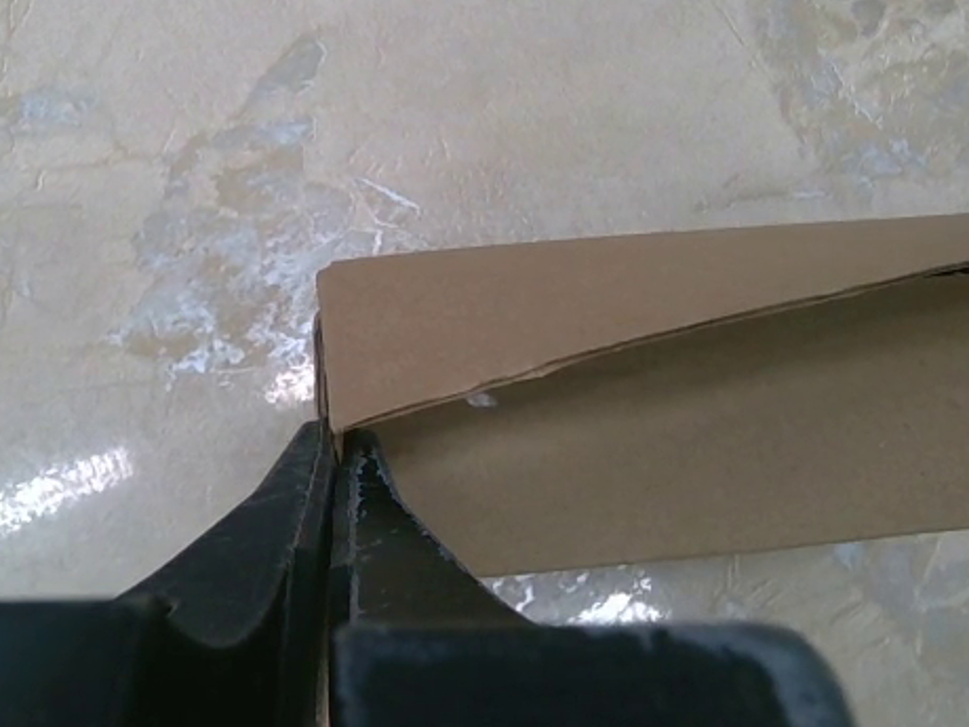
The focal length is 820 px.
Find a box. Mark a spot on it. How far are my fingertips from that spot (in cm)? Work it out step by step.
Where the fingertips would meet: at (340, 450), depth ≈ 14.8 cm
Box: at (694, 393), depth ≈ 15.8 cm
Ahead = object depth - fingertip depth = 15.8 - 14.8 = 1.0 cm
Right of the fingertips ≈ 6.7 cm
Down from the fingertips ≈ -0.9 cm
Straight-line distance = sqrt(ahead^2 + right^2 + down^2) = sqrt(1.0^2 + 6.7^2 + (-0.9)^2) = 6.8 cm
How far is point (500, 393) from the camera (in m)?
0.16
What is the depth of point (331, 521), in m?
0.10
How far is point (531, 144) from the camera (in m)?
0.26
